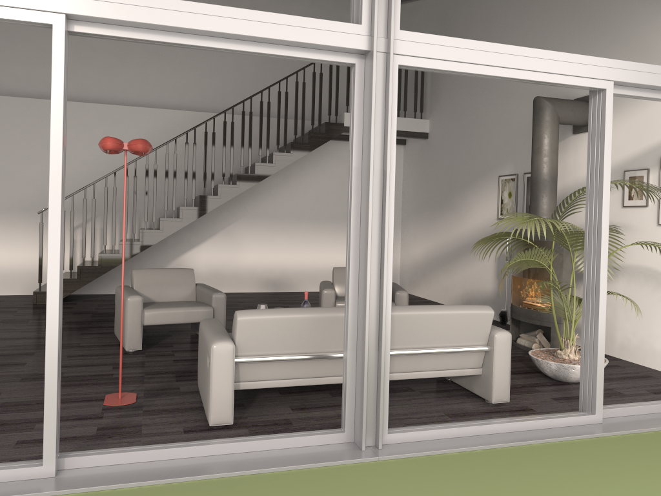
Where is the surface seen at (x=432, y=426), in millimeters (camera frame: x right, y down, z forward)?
(605, 1186, 3382)

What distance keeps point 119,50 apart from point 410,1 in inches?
207

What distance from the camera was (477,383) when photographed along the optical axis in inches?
164

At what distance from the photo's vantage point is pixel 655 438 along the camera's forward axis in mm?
3497

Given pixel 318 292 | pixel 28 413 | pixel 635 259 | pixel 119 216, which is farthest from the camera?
pixel 318 292

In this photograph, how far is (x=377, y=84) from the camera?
3175mm

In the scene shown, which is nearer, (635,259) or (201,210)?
(635,259)

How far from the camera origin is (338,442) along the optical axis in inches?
127

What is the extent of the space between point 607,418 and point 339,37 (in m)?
2.99

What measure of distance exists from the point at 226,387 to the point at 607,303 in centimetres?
415

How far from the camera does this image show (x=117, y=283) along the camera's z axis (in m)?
9.13

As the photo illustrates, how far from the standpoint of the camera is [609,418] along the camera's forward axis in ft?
12.4

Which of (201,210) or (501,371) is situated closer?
(501,371)

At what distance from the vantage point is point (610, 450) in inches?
130

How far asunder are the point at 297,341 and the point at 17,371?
2.52 metres

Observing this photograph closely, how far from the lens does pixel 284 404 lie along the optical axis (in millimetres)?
3945

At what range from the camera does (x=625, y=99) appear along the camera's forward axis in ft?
18.4

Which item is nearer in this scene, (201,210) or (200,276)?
(201,210)

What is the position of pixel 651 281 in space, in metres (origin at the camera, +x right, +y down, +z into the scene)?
(2.96, 0.52, 5.27)

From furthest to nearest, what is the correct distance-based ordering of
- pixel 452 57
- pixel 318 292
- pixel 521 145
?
pixel 318 292 → pixel 521 145 → pixel 452 57

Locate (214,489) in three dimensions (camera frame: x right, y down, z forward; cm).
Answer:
(-55, 124, 269)

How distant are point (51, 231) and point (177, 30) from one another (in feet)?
3.83

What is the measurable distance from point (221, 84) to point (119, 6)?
8.00m
